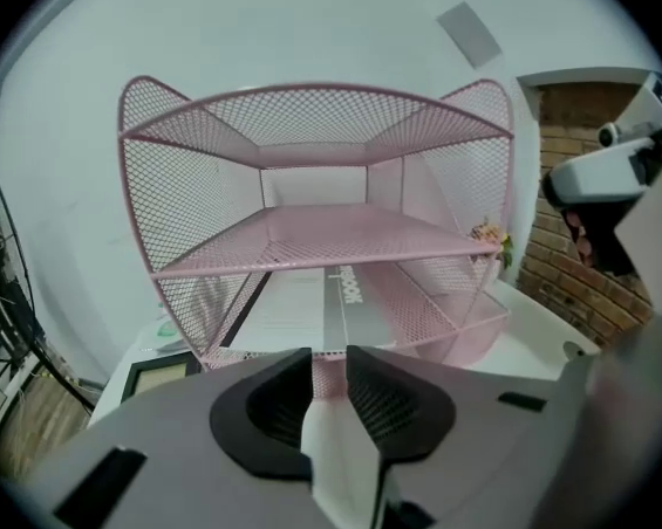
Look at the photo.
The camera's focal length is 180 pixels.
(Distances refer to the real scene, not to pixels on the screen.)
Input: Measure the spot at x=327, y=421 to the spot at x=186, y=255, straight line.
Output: The distance separating the spot at x=327, y=421 and the spot at x=186, y=255 is roughly 18.7 cm.
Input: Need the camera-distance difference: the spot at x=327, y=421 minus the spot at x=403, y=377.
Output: The camera's distance to the spot at x=327, y=421 is greater than its distance to the spot at x=403, y=377 by 7.4 cm.
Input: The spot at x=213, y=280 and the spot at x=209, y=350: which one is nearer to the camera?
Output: For the spot at x=213, y=280 versus the spot at x=209, y=350, closer to the camera is the spot at x=209, y=350.
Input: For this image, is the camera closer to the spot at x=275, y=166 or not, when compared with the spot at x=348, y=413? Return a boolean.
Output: False
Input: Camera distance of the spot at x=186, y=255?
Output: The z-distance from the camera to the spot at x=186, y=255 is 10.5 cm.
